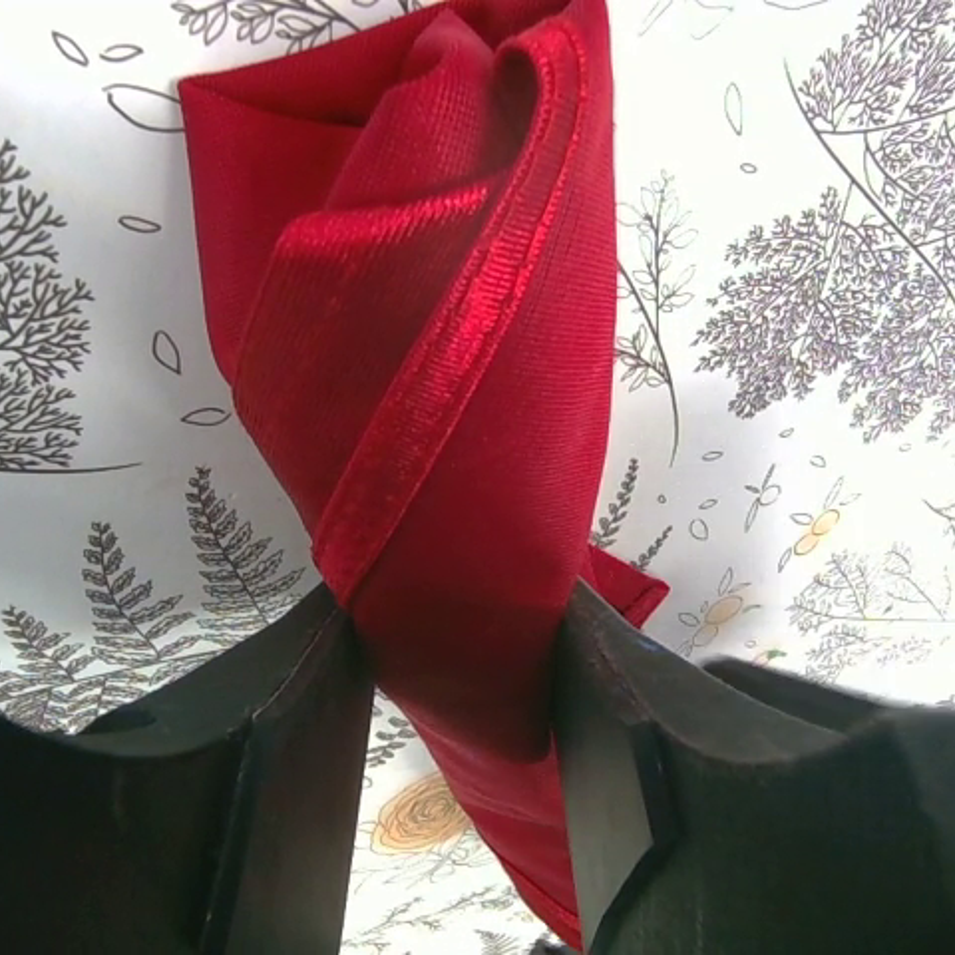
Q: Tell me the distance from the camera to the bright red soft cloth napkin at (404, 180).
A: 91 millimeters
Q: Does the hand's line of travel pass the bright red soft cloth napkin at a distance of 50 millimeters or less? Answer yes or no.
A: no
